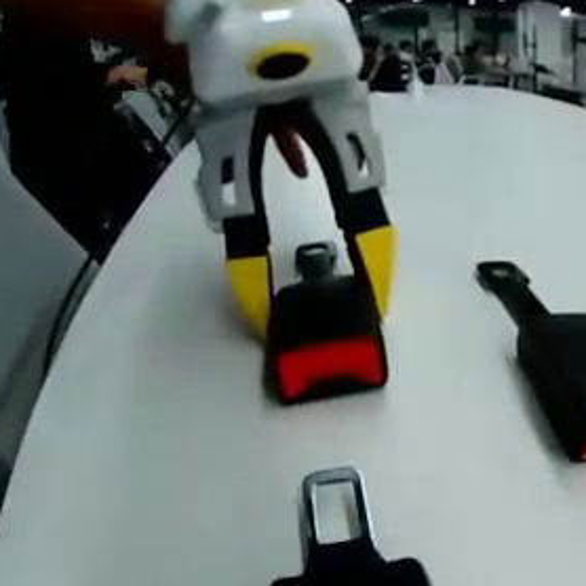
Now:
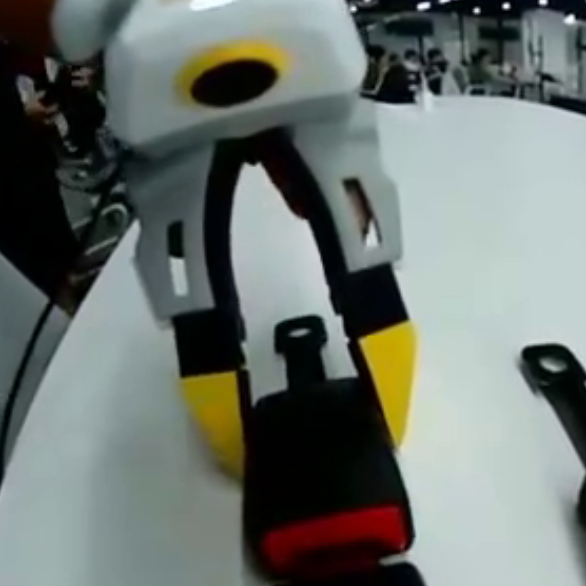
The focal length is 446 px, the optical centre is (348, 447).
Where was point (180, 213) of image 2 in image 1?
[231, 151]
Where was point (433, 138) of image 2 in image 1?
[422, 120]
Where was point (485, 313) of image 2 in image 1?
[453, 244]
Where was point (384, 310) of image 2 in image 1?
[373, 219]
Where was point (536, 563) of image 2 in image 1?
[486, 390]
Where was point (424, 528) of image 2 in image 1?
[400, 368]
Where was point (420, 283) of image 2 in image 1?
[402, 226]
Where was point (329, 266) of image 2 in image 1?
[335, 192]
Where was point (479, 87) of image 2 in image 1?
[473, 77]
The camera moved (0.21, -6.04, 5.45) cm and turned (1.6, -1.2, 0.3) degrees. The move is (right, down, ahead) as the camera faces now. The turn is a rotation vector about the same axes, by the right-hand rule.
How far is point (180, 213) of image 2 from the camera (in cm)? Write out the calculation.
Match in image 1: (231, 151)
Lens distortion: too large to triangulate
Depth by eye ≈ 12.7 cm
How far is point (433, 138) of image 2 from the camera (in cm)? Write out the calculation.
Match in image 1: (422, 120)
Lens distortion: too large to triangulate
Depth by eye ≈ 58.1 cm
